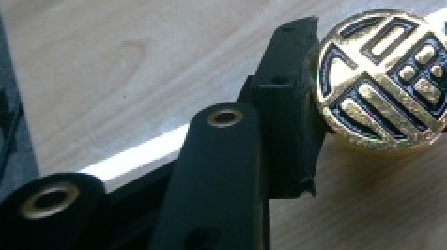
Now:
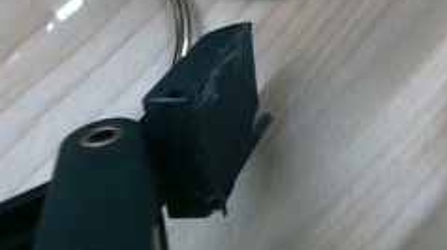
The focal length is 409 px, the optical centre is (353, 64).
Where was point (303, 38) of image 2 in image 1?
out of view
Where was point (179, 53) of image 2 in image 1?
on the gripper
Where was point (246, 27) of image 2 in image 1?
on the gripper
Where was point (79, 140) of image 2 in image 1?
on the gripper
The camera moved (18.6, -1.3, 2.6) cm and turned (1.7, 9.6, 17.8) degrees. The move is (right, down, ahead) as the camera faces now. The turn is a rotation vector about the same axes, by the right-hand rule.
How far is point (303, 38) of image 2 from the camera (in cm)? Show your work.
In image 1: out of view, so can't triangulate
Depth by eye ≈ 11.2 cm
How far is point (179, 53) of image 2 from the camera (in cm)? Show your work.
In image 1: it moves with the camera, so can't triangulate
Depth by eye ≈ 10.9 cm
